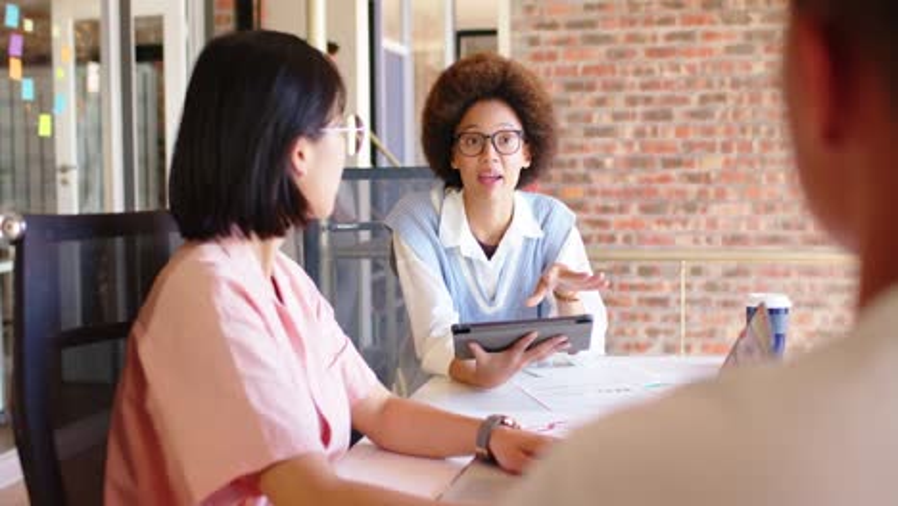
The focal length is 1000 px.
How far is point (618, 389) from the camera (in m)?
1.689
